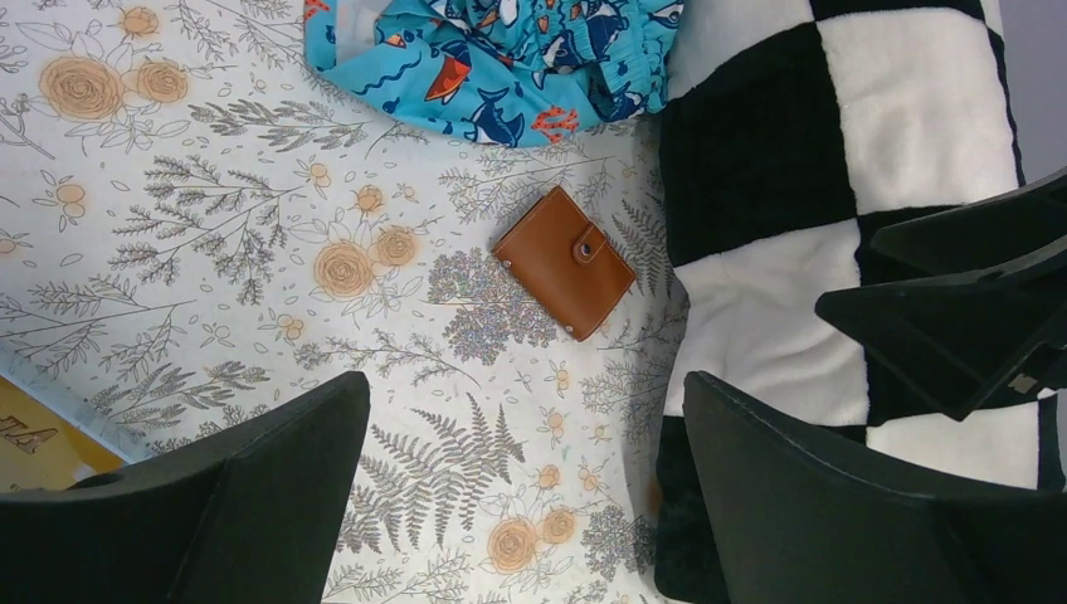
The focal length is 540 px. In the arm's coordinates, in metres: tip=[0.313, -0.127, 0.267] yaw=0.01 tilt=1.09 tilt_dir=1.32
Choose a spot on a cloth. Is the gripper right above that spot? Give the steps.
Cloth: at (501, 72)
Where the gripper would land: (368, 386)
Gap right in the image ≈ 0.086 m
Gap up in the image ≈ 0.247 m
Image right, in the arm's axes = (cos(yaw), sin(yaw)) = (cos(0.01), sin(0.01)) = (1.000, 0.010)
Image up, in the arm's axes = (-sin(yaw), cos(yaw)) = (-0.010, 1.000)
Move = gap right · image right + gap up · image up = 0.086 · (1.000, 0.010) + 0.247 · (-0.010, 1.000) = (0.084, 0.248) m
Target = tip + move = (0.313, -0.127) + (0.084, 0.248) = (0.397, 0.121) m
Length of the move = √(0.084² + 0.248²) = 0.262 m
Lined up (within 0.02 m)? 0.262 ≥ 0.02, so no
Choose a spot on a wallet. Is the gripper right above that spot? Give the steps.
Wallet: at (554, 251)
Where the gripper would land: (368, 386)
Gap right in the image ≈ 0.133 m
Gap up in the image ≈ 0.106 m
Image right, in the arm's axes = (cos(yaw), sin(yaw)) = (cos(0.01), sin(0.01)) = (1.000, 0.010)
Image up, in the arm's axes = (-sin(yaw), cos(yaw)) = (-0.010, 1.000)
Move = gap right · image right + gap up · image up = 0.133 · (1.000, 0.010) + 0.106 · (-0.010, 1.000) = (0.132, 0.107) m
Target = tip + move = (0.313, -0.127) + (0.132, 0.107) = (0.445, -0.020) m
Length of the move = √(0.132² + 0.107²) = 0.170 m
Lined up (within 0.02 m)? 0.170 ≥ 0.02, so no
